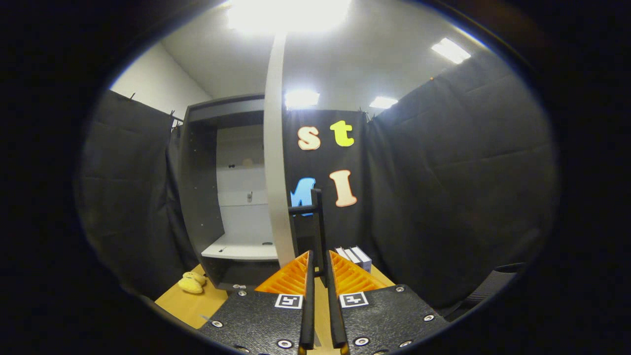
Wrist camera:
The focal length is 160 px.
From the camera, how far is the spot at pixel (215,173)?
=> 671 mm
Figure out whether the spot at pixel (322,133) or the spot at pixel (237,174) is nearer the camera.
=> The spot at pixel (237,174)
What's the z-distance of the spot at pixel (373,232) from the camera?
=> 1156 mm
the spot at pixel (407,104) or the spot at pixel (226,277) nearer to camera
=> The spot at pixel (226,277)
How far does the spot at pixel (373,232) sit from the spot at pixel (237,174)?
=> 1052 mm
